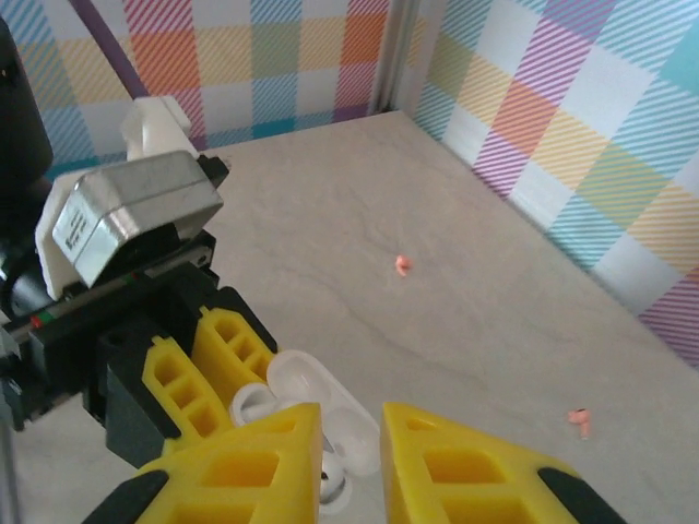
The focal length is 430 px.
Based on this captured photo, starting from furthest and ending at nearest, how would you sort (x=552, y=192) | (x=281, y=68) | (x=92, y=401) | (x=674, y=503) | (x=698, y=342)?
(x=281, y=68) → (x=552, y=192) → (x=698, y=342) → (x=674, y=503) → (x=92, y=401)

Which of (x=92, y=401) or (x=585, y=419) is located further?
(x=585, y=419)

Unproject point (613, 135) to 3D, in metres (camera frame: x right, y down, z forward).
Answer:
(0.351, -0.167, 0.554)

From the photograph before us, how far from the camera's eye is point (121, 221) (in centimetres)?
12.0

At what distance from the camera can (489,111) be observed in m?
0.70

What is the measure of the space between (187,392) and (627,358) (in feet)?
1.84

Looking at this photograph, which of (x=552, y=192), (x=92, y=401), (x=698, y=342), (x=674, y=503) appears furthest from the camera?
(x=552, y=192)

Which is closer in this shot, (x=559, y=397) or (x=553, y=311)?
(x=559, y=397)

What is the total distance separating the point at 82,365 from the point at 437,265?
1.602ft

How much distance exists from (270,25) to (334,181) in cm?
26.3

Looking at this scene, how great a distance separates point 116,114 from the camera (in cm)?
63.2

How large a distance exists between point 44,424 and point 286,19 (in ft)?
2.07

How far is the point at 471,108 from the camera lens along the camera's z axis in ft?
2.40

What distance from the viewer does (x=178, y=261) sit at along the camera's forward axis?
0.20 metres

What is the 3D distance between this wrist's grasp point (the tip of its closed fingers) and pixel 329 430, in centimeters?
8.0

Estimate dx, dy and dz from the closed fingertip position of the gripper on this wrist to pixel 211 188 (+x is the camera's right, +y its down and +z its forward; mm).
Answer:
(-46, -61, 52)

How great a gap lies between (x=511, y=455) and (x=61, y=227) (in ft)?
0.45

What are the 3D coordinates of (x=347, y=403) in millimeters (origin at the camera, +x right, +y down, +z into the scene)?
(1, 55, 169)

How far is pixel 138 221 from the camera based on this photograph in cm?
12.2

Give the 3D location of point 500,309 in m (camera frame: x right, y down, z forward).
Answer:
(0.204, 0.060, 0.559)

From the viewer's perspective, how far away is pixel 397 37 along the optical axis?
79.3 cm

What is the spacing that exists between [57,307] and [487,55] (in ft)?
2.31

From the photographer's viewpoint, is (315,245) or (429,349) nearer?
(429,349)

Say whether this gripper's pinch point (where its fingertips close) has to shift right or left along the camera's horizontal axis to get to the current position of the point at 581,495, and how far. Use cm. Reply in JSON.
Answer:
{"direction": "right", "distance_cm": 3.0}

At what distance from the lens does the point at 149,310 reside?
181 mm

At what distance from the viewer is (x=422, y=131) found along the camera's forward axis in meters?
0.82

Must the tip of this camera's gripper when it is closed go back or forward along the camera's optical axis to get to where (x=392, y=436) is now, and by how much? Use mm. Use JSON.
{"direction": "back", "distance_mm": 18}
